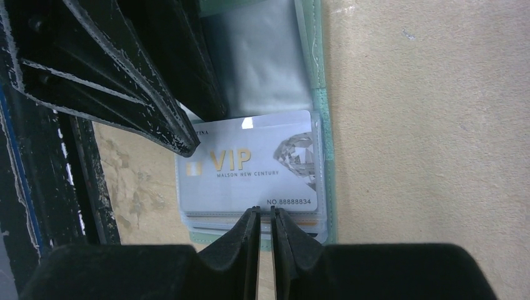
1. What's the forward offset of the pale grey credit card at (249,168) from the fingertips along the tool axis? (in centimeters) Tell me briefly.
The pale grey credit card at (249,168) is 2.5cm ahead.
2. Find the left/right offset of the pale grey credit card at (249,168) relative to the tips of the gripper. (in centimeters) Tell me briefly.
0.9cm left.
